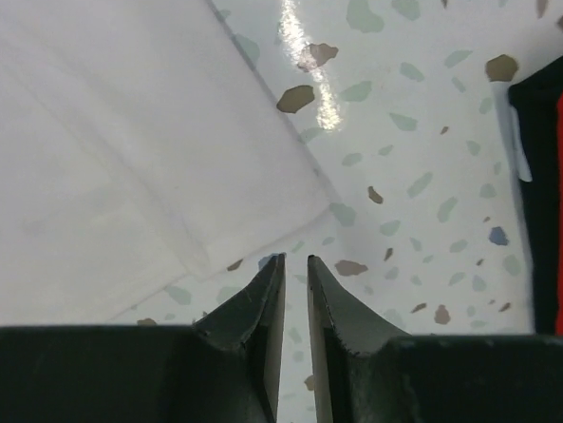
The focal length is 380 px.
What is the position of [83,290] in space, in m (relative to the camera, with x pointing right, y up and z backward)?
(-0.126, -0.050, -0.240)

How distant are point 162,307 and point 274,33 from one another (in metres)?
0.182

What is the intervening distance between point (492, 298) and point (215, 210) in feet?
0.700

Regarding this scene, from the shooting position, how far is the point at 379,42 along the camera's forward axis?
0.187 m

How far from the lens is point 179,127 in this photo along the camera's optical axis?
199mm

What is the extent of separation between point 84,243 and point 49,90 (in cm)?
8.7

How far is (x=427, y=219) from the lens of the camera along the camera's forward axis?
0.774 feet

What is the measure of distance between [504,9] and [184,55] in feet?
0.529

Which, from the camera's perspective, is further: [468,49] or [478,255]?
[478,255]

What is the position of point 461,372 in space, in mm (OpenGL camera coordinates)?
(15, -14, -30)

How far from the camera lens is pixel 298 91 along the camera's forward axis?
19.5cm

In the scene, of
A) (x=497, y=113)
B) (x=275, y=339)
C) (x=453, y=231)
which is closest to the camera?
(x=275, y=339)

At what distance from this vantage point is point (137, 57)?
0.182 m

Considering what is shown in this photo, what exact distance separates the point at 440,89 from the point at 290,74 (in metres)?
0.082

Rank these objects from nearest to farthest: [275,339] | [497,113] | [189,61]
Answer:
[275,339] < [189,61] < [497,113]

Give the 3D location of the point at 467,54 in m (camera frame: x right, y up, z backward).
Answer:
(0.098, 0.082, -0.192)

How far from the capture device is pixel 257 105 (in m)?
0.197

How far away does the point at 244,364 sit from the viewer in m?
0.050

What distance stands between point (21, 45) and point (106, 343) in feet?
0.648

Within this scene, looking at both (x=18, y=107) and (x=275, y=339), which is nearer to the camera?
(x=275, y=339)

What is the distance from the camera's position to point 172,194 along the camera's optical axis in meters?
0.215

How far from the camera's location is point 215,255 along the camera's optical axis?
236 mm
